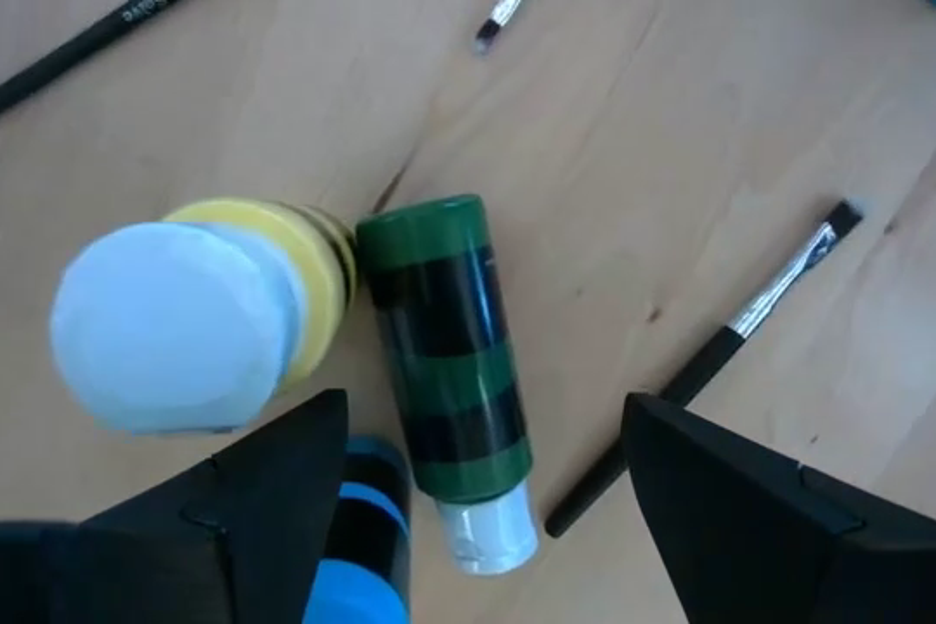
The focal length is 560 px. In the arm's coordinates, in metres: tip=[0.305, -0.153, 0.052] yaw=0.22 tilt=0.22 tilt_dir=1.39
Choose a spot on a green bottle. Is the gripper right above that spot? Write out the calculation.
Green bottle: at (448, 354)
Spot straight below the gripper: (463, 379)
Gap right in the picture ≈ -0.004 m
Gap up in the picture ≈ 0.006 m
Picture right, in the arm's axes = (cos(yaw), sin(yaw)) = (cos(0.22), sin(0.22)) = (0.976, 0.218)
Picture up, in the arm's axes = (-sin(yaw), cos(yaw)) = (-0.218, 0.976)
Move = gap right × picture right + gap up × picture up = -0.004 × (0.976, 0.218) + 0.006 × (-0.218, 0.976) = (-0.005, 0.005) m
Target = tip + move = (0.305, -0.153) + (-0.005, 0.005) = (0.300, -0.148) m
Distance to move = √((-0.005)² + 0.005²) = 0.007 m
Lined up (within 0.02 m)? 0.007 < 0.02, so yes
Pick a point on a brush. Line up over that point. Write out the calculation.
Brush: at (704, 366)
Spot straight below the gripper: (463, 379)
Gap right in the picture ≈ 0.077 m
Gap up in the picture ≈ -0.005 m (measured parallel to the ground, though from here the point appears above the landing spot)
Picture right, in the arm's axes = (cos(yaw), sin(yaw)) = (cos(0.22), sin(0.22)) = (0.976, 0.218)
Picture up, in the arm's axes = (-sin(yaw), cos(yaw)) = (-0.218, 0.976)
Move = gap right × picture right + gap up × picture up = 0.077 × (0.976, 0.218) + (-0.005) × (-0.218, 0.976) = (0.076, 0.012) m
Target = tip + move = (0.305, -0.153) + (0.076, 0.012) = (0.381, -0.141) m
Distance to move = √(0.076² + 0.012²) = 0.077 m
Already lined up (within 0.02 m)? 0.077 ≥ 0.02, so no
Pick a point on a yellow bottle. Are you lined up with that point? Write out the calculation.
Yellow bottle: at (210, 312)
Spot straight below the gripper: (463, 379)
Gap right in the picture ≈ -0.038 m
Gap up in the picture ≈ 0.026 m
Picture right, in the arm's axes = (cos(yaw), sin(yaw)) = (cos(0.22), sin(0.22)) = (0.976, 0.218)
Picture up, in the arm's axes = (-sin(yaw), cos(yaw)) = (-0.218, 0.976)
Move = gap right × picture right + gap up × picture up = -0.038 × (0.976, 0.218) + 0.026 × (-0.218, 0.976) = (-0.043, 0.017) m
Target = tip + move = (0.305, -0.153) + (-0.043, 0.017) = (0.262, -0.136) m
Distance to move = √((-0.043)² + 0.017²) = 0.046 m
Lined up (within 0.02 m)? 0.046 ≥ 0.02, so no
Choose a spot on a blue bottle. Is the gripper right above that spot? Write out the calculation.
Blue bottle: at (359, 555)
Spot straight below the gripper: (463, 379)
Gap right in the picture ≈ -0.025 m
Gap up in the picture ≈ -0.029 m
Picture right, in the arm's axes = (cos(yaw), sin(yaw)) = (cos(0.22), sin(0.22)) = (0.976, 0.218)
Picture up, in the arm's axes = (-sin(yaw), cos(yaw)) = (-0.218, 0.976)
Move = gap right × picture right + gap up × picture up = -0.025 × (0.976, 0.218) + (-0.029) × (-0.218, 0.976) = (-0.018, -0.034) m
Target = tip + move = (0.305, -0.153) + (-0.018, -0.034) = (0.287, -0.187) m
Distance to move = √((-0.018)² + (-0.034)²) = 0.038 m
Lined up (within 0.02 m)? 0.038 ≥ 0.02, so no
